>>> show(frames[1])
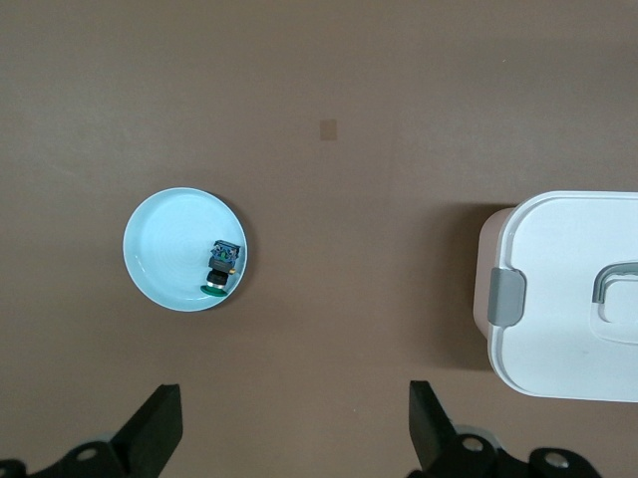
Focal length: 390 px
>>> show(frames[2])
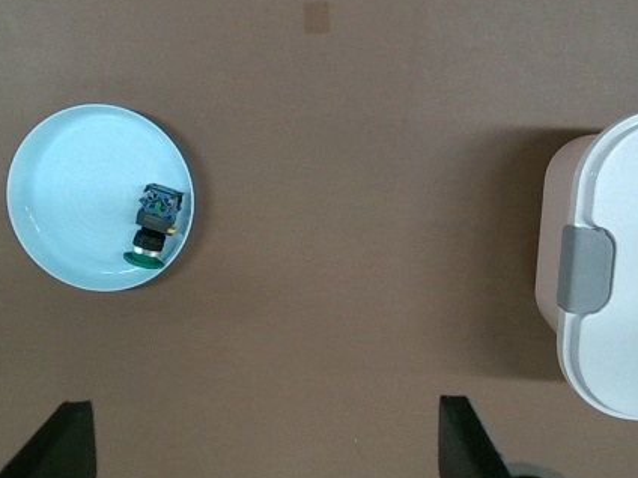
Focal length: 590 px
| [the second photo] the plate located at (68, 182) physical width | 184 millimetres |
